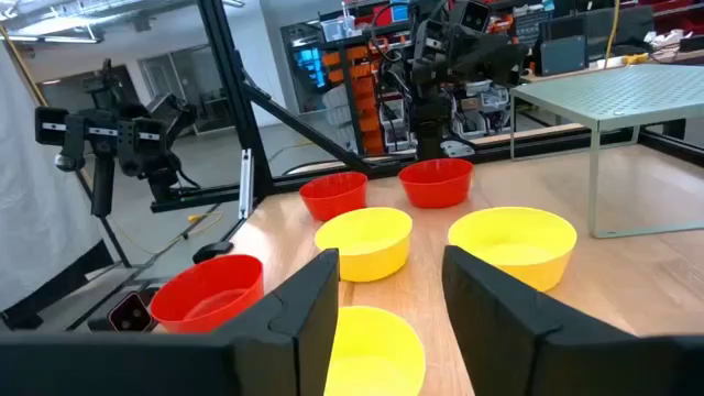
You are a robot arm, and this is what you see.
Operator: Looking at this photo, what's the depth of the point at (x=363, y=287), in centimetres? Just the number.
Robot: 40.0
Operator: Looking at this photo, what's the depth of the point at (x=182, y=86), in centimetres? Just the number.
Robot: 463.9
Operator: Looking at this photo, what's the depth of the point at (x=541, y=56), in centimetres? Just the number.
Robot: 207.1
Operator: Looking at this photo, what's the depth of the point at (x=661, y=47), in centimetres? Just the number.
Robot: 208.4
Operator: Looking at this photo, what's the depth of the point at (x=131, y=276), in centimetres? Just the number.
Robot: 231.7
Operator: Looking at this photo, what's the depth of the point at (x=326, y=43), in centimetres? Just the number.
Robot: 259.1
